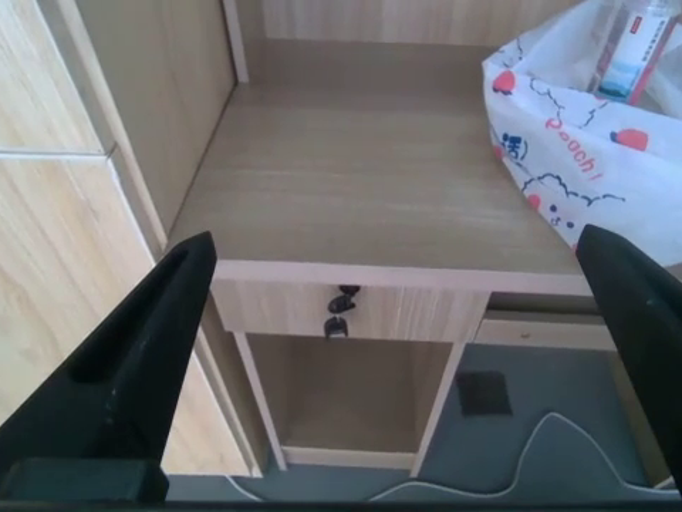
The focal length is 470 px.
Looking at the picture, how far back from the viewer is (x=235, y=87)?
2.050 feet

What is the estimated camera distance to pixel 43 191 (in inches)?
15.01

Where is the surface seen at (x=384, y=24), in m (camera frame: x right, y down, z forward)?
(0.063, -0.337, 0.691)

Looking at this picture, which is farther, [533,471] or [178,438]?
[533,471]

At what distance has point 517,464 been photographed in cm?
96.2

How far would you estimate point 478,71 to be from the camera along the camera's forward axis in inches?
25.86

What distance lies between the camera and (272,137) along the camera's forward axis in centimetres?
55.4

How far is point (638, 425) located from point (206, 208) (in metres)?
1.01

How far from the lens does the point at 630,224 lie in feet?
1.30

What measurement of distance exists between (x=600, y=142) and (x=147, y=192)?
0.40 m

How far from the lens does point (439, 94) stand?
0.62 m

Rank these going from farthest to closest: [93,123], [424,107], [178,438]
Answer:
[178,438] > [424,107] > [93,123]

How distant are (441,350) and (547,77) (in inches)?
14.37

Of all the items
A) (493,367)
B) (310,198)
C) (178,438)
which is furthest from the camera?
(493,367)

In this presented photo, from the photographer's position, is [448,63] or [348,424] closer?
[448,63]

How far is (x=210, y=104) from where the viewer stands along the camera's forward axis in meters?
0.55

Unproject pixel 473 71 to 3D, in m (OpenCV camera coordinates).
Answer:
(0.186, -0.257, 0.658)

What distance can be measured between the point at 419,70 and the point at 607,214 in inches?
14.17

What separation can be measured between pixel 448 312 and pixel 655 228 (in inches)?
7.94

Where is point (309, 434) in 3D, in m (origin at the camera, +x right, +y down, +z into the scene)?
(-0.061, 0.341, 0.887)

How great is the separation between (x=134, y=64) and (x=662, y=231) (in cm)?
45.2

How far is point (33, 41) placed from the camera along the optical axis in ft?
0.97

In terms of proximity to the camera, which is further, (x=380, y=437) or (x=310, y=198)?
(x=380, y=437)
